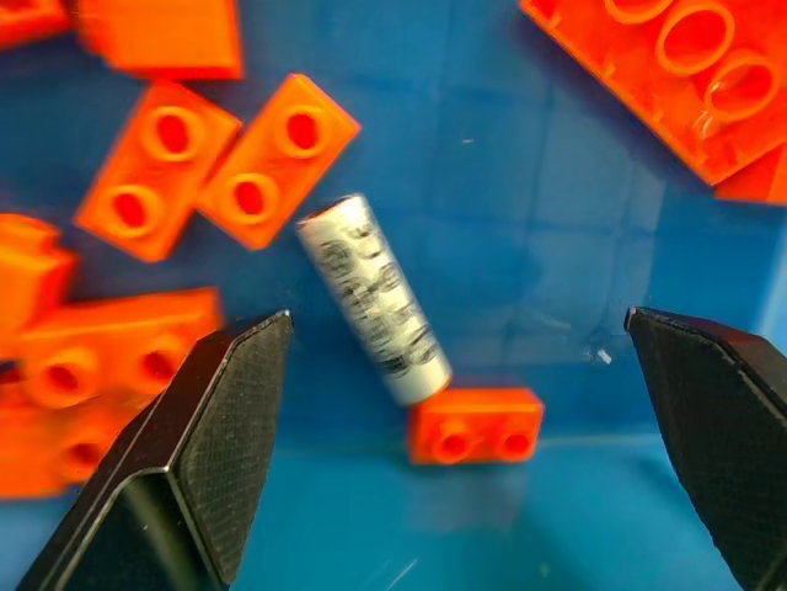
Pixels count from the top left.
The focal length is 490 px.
the orange brick located at [301, 129] length:
33 millimeters
the orange brick located at [301, 129]_width:
16 millimeters
the battery overall length:
49 millimeters
3D dist the battery located at [346, 243] to the orange brick located at [301, 129]:
24 millimeters
the battery width across:
15 millimeters
